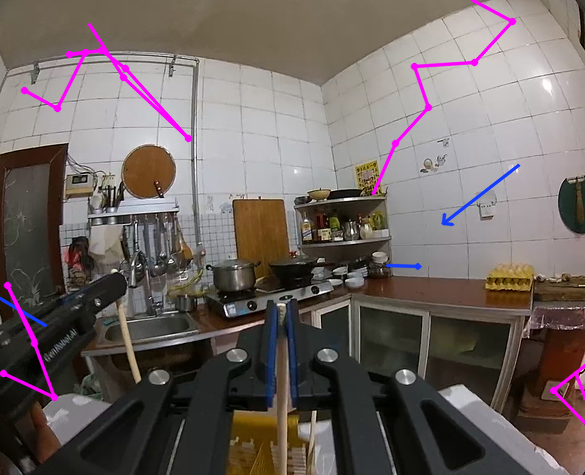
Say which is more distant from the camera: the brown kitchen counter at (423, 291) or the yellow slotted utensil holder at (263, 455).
the brown kitchen counter
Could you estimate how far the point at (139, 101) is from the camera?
1.36 m
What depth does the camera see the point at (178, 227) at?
1.48 m
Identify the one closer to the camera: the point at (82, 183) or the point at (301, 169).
the point at (82, 183)
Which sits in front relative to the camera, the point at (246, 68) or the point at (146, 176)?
the point at (146, 176)
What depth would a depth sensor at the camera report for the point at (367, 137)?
2.02 m
